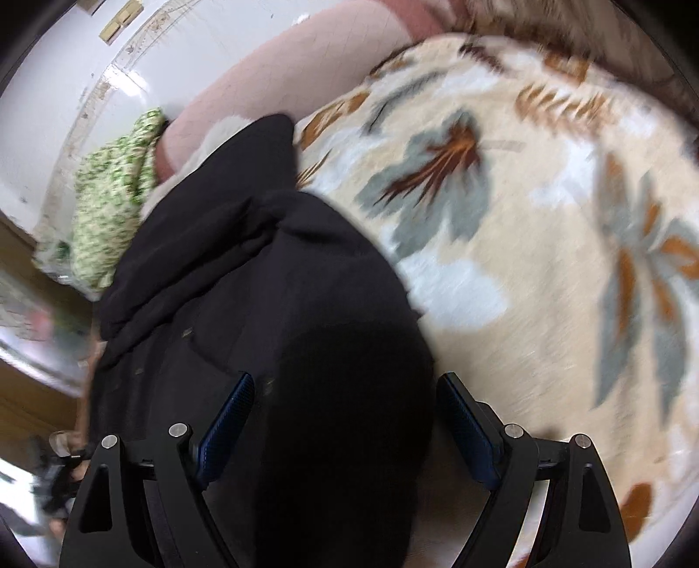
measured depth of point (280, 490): 9.3 centimeters.
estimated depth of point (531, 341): 10.4 centimeters.
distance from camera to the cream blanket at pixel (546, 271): 11.1 centimeters.
